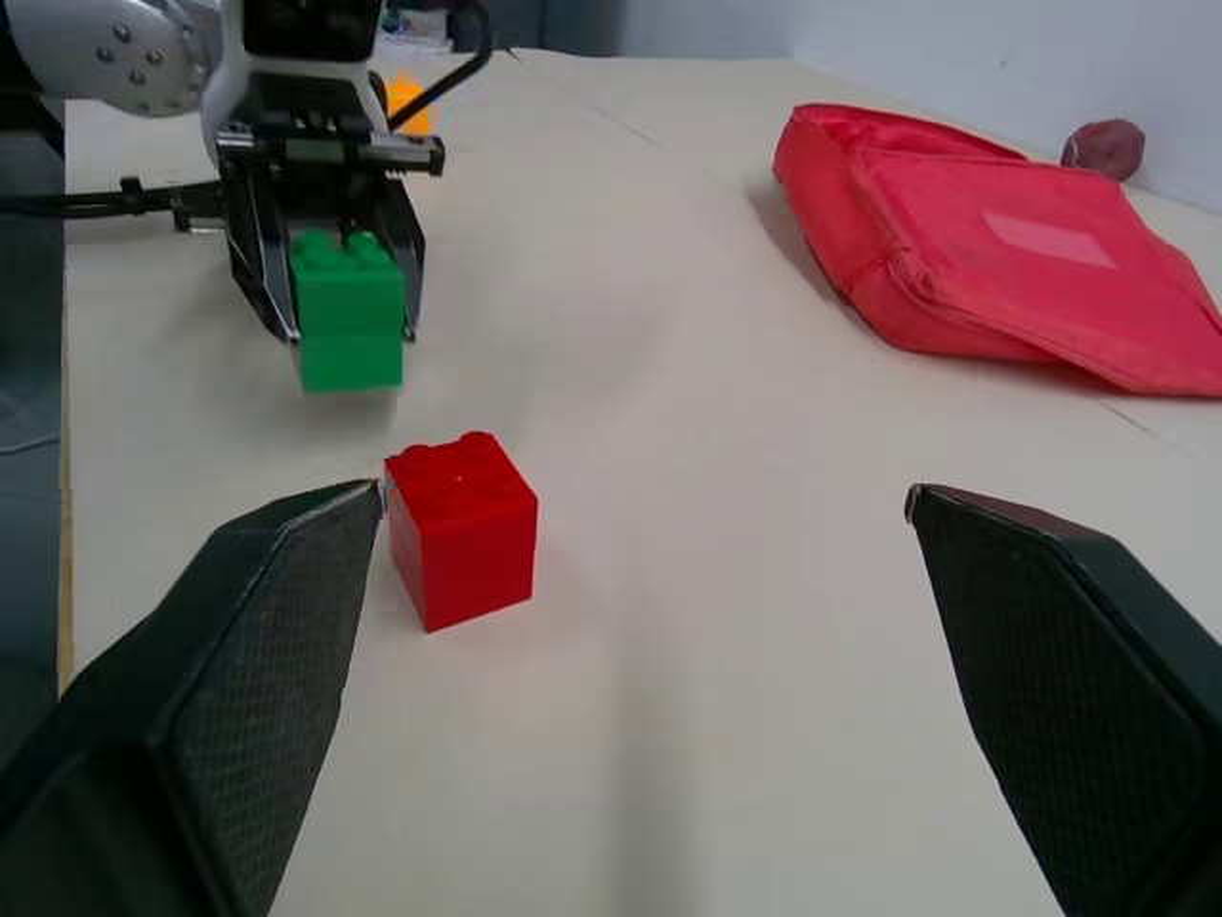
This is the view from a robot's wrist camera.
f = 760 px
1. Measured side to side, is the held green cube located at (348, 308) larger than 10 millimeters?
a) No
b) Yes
b
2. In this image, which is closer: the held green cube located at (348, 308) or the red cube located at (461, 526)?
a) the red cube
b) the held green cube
a
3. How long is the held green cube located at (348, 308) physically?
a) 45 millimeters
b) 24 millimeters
a
